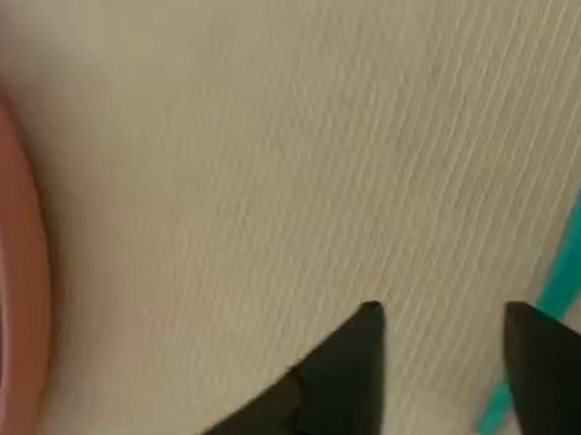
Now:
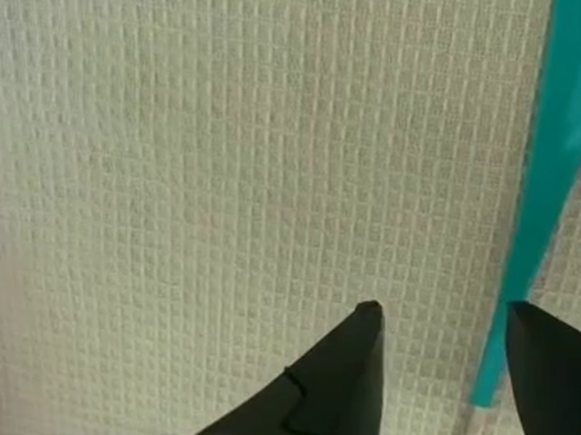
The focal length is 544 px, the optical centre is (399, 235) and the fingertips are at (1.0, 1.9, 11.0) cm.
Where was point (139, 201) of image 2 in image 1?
[256, 197]
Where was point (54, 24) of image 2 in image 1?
[236, 55]
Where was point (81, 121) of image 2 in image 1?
[232, 128]
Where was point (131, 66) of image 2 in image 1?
[279, 95]
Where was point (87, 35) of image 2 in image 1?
[256, 67]
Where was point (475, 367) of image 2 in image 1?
[483, 398]
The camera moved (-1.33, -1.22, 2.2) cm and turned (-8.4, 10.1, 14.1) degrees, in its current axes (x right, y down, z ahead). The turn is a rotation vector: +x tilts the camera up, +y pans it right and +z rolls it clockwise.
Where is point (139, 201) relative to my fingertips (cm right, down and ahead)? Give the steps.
In image 1: (256, 197)
Lens distortion: small
Without the rotation = (256, 197) rotated by (8.4, -10.1, -14.1) degrees = (129, 163)
Disparity in y = 163 - 201 = -38 px
Pixels from centre = 163 - 235 = -72 px
Depth = (focal length * move down - pixels from centre * move ahead) / disparity = (544 * (-1.22) - (-72) * 2.2) / (-38) = (-663.68 - (-158.4)) / (-38) = -505.28 / (-38) = 13.3 cm
Right of the camera = (x - centre x) * depth / focal length = (139 - 399) * 13.3 / 544 = -6.4 cm
Down from the camera = (y - centre y) * depth / focal length = (201 - 235) * 13.3 / 544 = -0.8 cm
Offset = (right, down, depth) - fingertips = (-6.4, -0.8, 13.3) - (1.0, 1.9, 11.0) = (-7.4, -2.7, 2.3) cm
Between the fingers? no
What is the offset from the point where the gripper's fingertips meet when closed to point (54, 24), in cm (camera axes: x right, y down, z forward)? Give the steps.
In image 1: (236, 55)
Lens distortion: small, but the parallax is too slight for a reliable depth
Depth ~ 12.2 cm
Right of the camera ~ -7.9 cm
Down from the camera ~ -4.8 cm
Offset = (right, down, depth) - fingertips = (-7.9, -4.8, 12.2) - (1.0, 1.9, 11.0) = (-8.9, -6.7, 1.2) cm
Between the fingers? no
